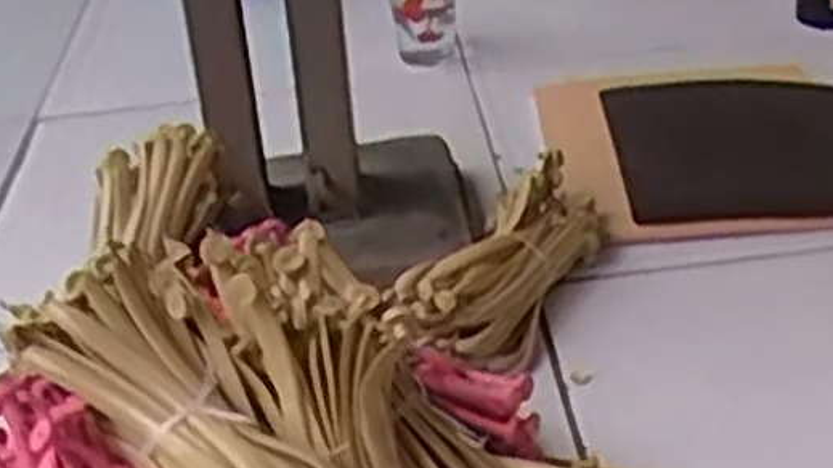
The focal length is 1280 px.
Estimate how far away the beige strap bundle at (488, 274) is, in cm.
83.1
